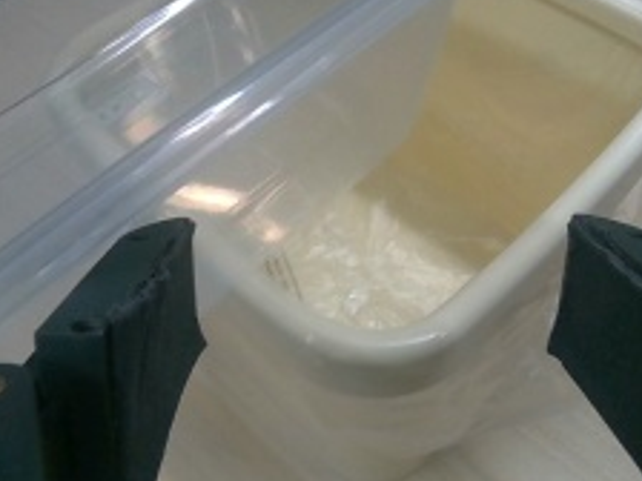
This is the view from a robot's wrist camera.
How far off is the surface at 428,416 from the surface at 597,204, in centimeters? Use a full sentence.
Answer: In the real scene, the surface at 597,204 and the surface at 428,416 are separated by 7.5 centimetres, point to point.
Is the surface at 597,204 more in the foreground than the surface at 502,439? Yes or no?
Answer: yes
So how far is the surface at 411,221 from the surface at 563,104, in centimeters? Use a full sentence.
Answer: The straight-line distance between the surface at 411,221 and the surface at 563,104 is 10.6 centimetres.
More than 40 centimetres between the camera and the surface at 471,150? Yes or no?
Answer: no
camera to the surface at 411,221 distance pls
(in centimeters) Use a full sentence.
Answer: The distance from the camera to the surface at 411,221 is 32.2 centimetres.
Tell me the distance between the camera and the surface at 563,104. (in centimeters) Use a full sentence.
Answer: From the viewpoint of this photo, the surface at 563,104 is 23.6 centimetres away.
The surface at 428,416 vs the surface at 233,379, which is nearer the lens? Use a full sentence.
Answer: Of the surface at 428,416 and the surface at 233,379, the shallower in depth is the surface at 428,416.
How far would I have to move to get from the surface at 233,379 to the surface at 471,150 in a straight line, in centimeters? Use a full sentence.
Answer: The real-world distance between the surface at 233,379 and the surface at 471,150 is approximately 15.3 centimetres.
